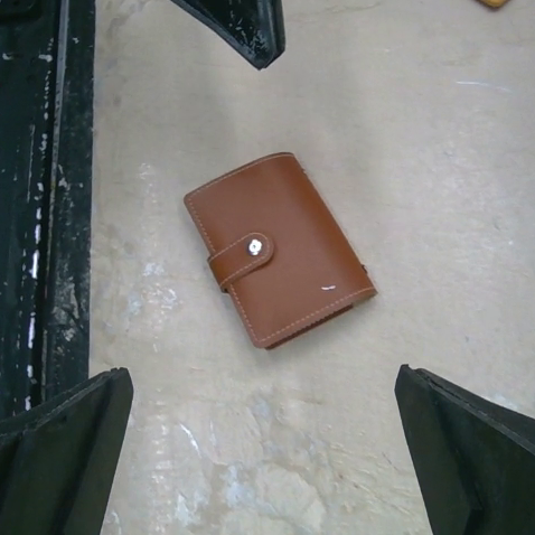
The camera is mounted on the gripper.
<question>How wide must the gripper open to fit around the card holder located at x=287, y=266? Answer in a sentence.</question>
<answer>The card holder located at x=287, y=266 measures 3.1 in across.</answer>
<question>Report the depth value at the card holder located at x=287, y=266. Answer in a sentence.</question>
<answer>The card holder located at x=287, y=266 lies at roughly 10.8 in from the camera.</answer>
